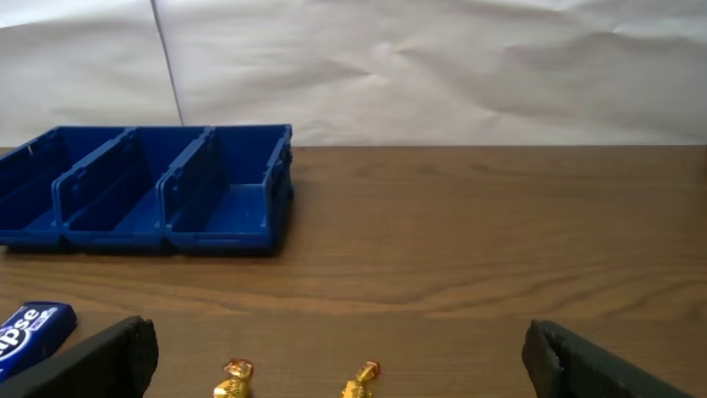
3D distance between point <517, 195> and point <624, 342> - 21.9 centimeters
further back: point <182, 248> or point <517, 195> - point <517, 195>
point <624, 342> depth - 29.8 centimeters
closest between point <628, 91> and point <56, 319> - point <56, 319>
point <585, 230> range from camera - 42.2 centimeters
